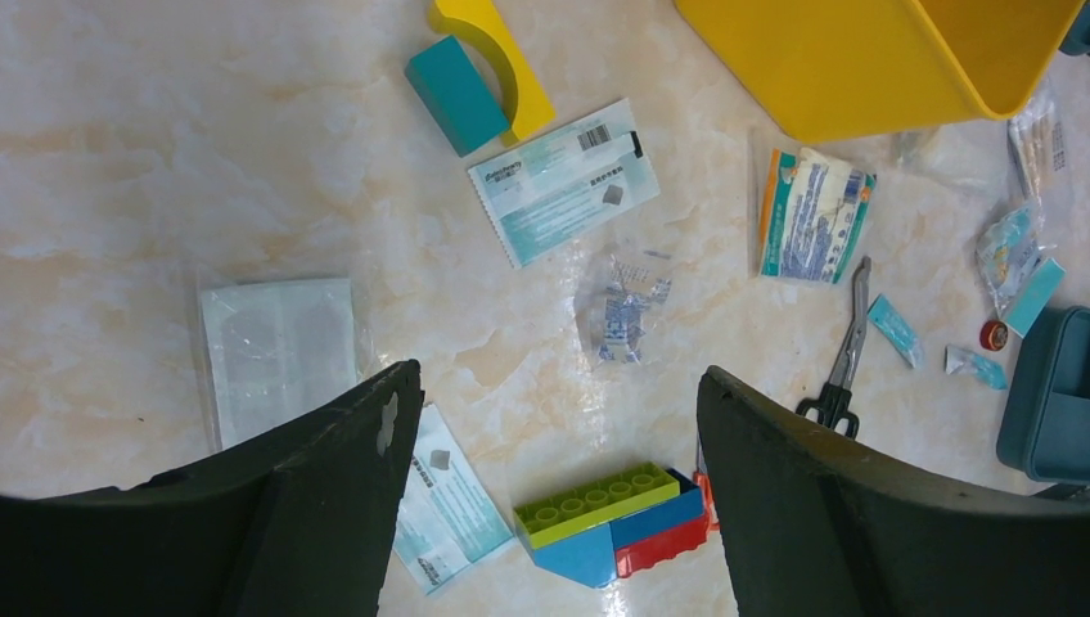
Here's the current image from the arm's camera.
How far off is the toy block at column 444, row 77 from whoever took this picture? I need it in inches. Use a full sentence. Relative to the camera, the toy block at column 444, row 77 sits at a depth of 10.3 inches.
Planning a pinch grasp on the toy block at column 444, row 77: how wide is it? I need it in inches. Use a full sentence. To fit around the toy block at column 444, row 77, the fingers should spread 1.2 inches.
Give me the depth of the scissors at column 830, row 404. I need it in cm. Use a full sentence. The range from the camera to the scissors at column 830, row 404 is 40.9 centimeters.
